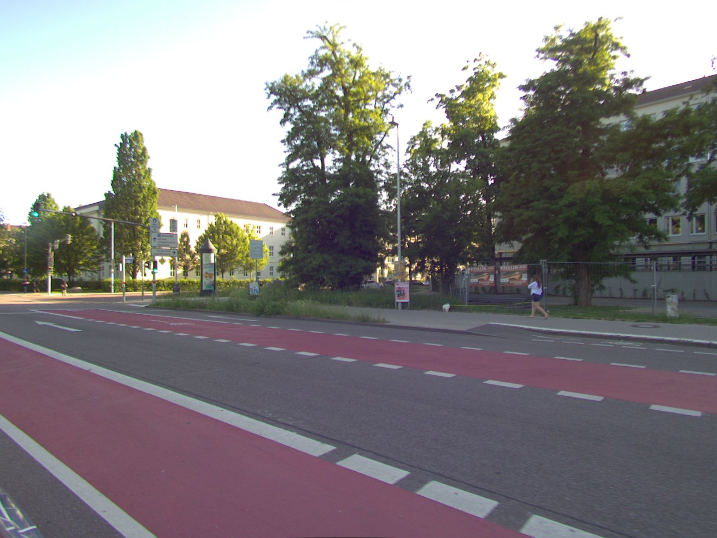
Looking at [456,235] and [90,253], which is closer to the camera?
[456,235]

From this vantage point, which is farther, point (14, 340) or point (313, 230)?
point (313, 230)

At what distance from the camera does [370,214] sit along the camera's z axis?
33.2 m

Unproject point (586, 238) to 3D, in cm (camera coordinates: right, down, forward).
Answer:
(1147, -150, 2285)

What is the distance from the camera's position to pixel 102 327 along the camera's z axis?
14.2 m

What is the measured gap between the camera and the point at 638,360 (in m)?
8.54

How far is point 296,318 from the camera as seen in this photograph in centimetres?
1835

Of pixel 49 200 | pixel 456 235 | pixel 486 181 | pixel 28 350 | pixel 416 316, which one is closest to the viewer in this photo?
pixel 28 350

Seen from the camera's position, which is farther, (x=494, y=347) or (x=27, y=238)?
(x=27, y=238)

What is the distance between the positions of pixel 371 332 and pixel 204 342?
500 centimetres

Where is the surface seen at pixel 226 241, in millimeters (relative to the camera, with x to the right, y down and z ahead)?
(-20099, -4062, 67733)

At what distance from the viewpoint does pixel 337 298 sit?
24.3 metres

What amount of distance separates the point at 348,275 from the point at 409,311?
28.4 feet

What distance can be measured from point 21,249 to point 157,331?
62.6 m

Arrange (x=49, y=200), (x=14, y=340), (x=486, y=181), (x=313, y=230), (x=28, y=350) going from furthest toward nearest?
(x=49, y=200) > (x=486, y=181) > (x=313, y=230) > (x=14, y=340) > (x=28, y=350)

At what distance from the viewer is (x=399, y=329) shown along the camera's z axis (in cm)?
1497

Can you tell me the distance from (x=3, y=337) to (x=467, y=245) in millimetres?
17542

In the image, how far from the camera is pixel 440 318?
1719 cm

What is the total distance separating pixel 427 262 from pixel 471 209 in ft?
11.5

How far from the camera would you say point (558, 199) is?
76.3ft

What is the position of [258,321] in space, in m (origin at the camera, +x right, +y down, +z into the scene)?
(-3.96, 2.02, 17.62)

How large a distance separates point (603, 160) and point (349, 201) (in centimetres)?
1330

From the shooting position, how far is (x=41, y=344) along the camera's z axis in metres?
9.76
